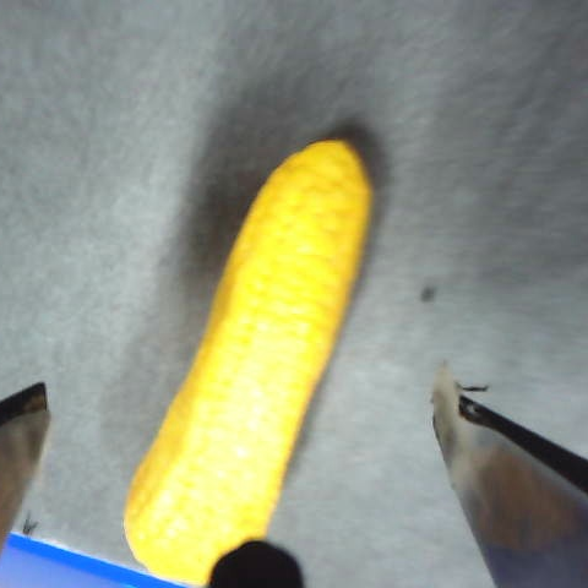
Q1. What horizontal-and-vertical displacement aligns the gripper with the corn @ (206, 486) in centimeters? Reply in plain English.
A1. Aiming the tool tip at the corn without moving forward requires 1 cm left and 3 cm down.

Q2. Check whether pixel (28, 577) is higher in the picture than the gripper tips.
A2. No.

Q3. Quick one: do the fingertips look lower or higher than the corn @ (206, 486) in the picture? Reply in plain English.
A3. The fingertips are higher in the picture.

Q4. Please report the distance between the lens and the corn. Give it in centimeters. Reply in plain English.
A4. Relative to the camera, the corn sits at a depth of 15 cm.

